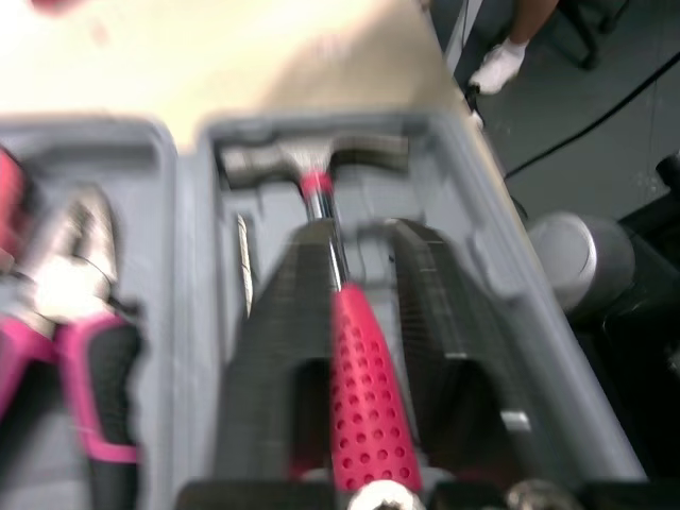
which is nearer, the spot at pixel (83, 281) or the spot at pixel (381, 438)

spot at pixel (381, 438)

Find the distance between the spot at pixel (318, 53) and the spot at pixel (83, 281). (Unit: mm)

184

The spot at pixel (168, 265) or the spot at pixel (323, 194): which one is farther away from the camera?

spot at pixel (323, 194)

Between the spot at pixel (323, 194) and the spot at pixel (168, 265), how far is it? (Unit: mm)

58

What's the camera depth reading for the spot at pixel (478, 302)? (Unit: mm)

67

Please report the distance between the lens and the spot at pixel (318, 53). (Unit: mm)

244

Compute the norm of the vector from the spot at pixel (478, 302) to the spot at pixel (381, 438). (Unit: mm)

31

